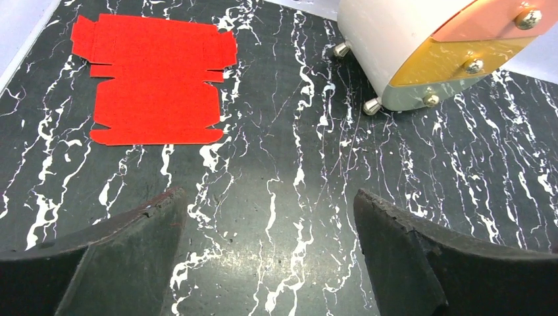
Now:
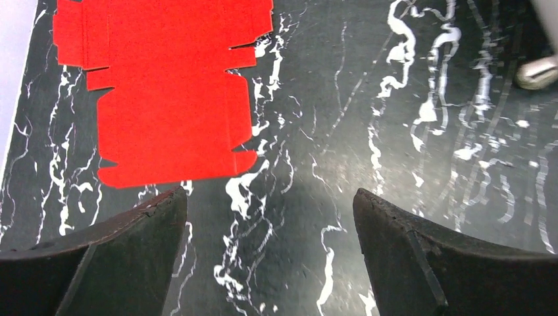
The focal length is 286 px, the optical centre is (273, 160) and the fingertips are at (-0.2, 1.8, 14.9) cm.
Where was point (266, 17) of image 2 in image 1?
[232, 57]
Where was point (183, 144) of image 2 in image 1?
[168, 120]
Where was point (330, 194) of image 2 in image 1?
[272, 160]
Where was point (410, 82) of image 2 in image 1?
[313, 105]
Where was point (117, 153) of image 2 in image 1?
[110, 121]
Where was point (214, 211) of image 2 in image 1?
[190, 166]
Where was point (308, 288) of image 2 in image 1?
[259, 218]
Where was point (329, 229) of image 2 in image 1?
[272, 180]
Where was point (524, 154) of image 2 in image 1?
[372, 146]
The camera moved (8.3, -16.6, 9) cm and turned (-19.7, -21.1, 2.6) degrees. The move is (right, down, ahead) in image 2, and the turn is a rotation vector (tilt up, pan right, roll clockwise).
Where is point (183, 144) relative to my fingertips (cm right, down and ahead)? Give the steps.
Same point in image 1: (168, 120)
Lens distortion: small
With the camera's turn undone = (168, 120) rotated by (19.7, 21.1, -2.6) degrees = (269, 19)
Shift in y = 19 - 144 = -125 px
Pixels from centre = 19 - 160 = -141 px
Depth = (focal length · move down - pixels from centre · move ahead) / shift = (286 · (-16.6) - (-141) · 9) / (-125) = (-4747.6 - (-1269)) / (-125) = -3478.6 / (-125) = 27.8 cm
Right of the camera ≈ -8.9 cm
Down from the camera ≈ -1.6 cm
Offset = (right, down, depth) - fingertips = (-8.9, -1.6, 27.8) - (-0.2, 1.8, 14.9) = (-8.7, -3.4, 12.9) cm
Would closing now pinch that exact spot? no
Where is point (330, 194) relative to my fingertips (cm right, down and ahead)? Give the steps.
Same point in image 1: (272, 160)
Lens distortion: small
With the camera's turn undone = (272, 160) rotated by (19.7, 21.1, -2.6) degrees = (384, 50)
Shift in y = 50 - 194 = -144 px
Pixels from centre = 50 - 160 = -110 px
Depth = (focal length · move down - pixels from centre · move ahead) / shift = (286 · (-16.6) - (-110) · 9) / (-144) = (-4747.6 - (-990)) / (-144) = -3757.6 / (-144) = 26.1 cm
Right of the camera = (x - centre x) · depth / focal length = (330 - 273) · 26.1 / 286 = 5.2 cm
Down from the camera = (y - centre y) · depth / focal length = (194 - 160) · 26.1 / 286 = 3.1 cm
Offset = (right, down, depth) - fingertips = (5.2, 3.1, 26.1) - (-0.2, 1.8, 14.9) = (5.4, 1.3, 11.2) cm
Would closing now pinch that exact spot? no
